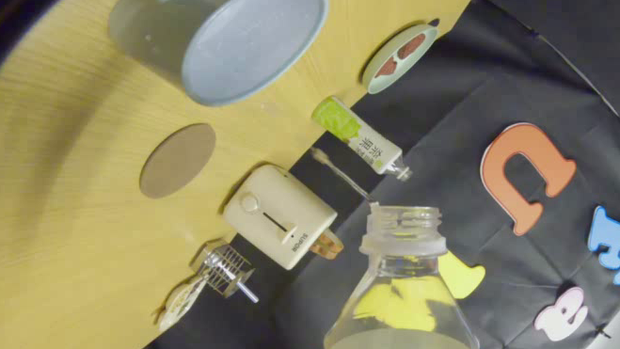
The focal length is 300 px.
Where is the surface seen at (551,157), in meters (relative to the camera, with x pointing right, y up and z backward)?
(0.677, 0.097, -0.675)

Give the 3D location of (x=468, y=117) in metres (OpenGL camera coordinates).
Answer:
(0.389, 0.187, -0.694)

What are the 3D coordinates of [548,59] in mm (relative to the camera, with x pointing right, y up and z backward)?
(652, 463, -651)

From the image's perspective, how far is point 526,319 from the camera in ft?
2.297

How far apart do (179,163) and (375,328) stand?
0.314 metres

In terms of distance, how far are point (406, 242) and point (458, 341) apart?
46mm

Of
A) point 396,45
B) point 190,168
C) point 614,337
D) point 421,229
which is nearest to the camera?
point 421,229

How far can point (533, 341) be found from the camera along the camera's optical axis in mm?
686

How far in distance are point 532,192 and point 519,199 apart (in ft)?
0.174

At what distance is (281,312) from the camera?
2.492ft

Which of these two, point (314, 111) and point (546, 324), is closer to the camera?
point (314, 111)

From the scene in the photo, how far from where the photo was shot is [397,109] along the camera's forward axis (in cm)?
71.0

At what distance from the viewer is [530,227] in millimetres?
697

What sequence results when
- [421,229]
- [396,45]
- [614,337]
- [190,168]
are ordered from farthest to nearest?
[614,337], [396,45], [190,168], [421,229]

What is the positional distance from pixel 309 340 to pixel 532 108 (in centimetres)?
100.8

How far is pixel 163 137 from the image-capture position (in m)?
0.276

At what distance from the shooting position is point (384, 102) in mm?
712

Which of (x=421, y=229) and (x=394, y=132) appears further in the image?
(x=394, y=132)

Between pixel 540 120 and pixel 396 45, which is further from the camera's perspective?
pixel 540 120

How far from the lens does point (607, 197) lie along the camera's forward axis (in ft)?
2.147

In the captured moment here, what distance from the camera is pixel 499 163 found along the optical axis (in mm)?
694

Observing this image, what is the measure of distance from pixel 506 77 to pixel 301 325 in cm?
98.6

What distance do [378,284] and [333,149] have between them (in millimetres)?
641
